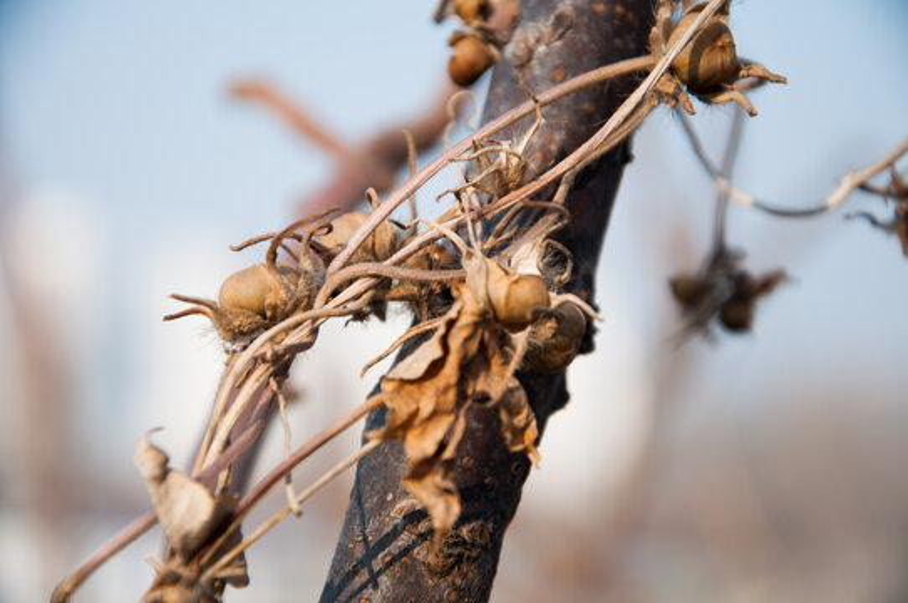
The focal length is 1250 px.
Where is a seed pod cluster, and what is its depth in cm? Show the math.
Location: (262, 292)
Opposite edges: (165, 319), (324, 226)
Size in pixels = sqrt((324 - 165)**2 + (319 - 226)**2) = 184 px
True size ~ 3.1 cm
Distance from the camera = focal length * true size / size in pixels = 1250 * 3.1 / 184 = 21.1 cm
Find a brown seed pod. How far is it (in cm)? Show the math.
Location: (369, 247)
Opposite edges: (315, 237), (399, 243)
Size in pixels = sqrt((399 - 315)**2 + (243 - 237)**2) = 84 px
True size ~ 1.5 cm
Distance from the camera = focal length * true size / size in pixels = 1250 * 1.5 / 84 = 22.3 cm
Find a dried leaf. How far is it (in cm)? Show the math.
Location: (449, 397)
Opposite edges: (436, 538), (483, 263)
Size in pixels = sqrt((483 - 436)**2 + (538 - 263)**2) = 279 px
True size ~ 4.4 cm
Distance from the camera = focal length * true size / size in pixels = 1250 * 4.4 / 279 = 19.7 cm
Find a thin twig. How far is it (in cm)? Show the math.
Location: (294, 505)
Opposite edges: (203, 578), (379, 441)
Size in pixels = sqrt((379 - 203)**2 + (578 - 441)**2) = 223 px
True size ~ 3.3 cm
Distance from the camera = focal length * true size / size in pixels = 1250 * 3.3 / 223 = 18.5 cm
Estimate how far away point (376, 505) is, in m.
0.235
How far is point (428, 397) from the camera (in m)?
0.195
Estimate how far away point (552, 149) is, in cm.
25.4
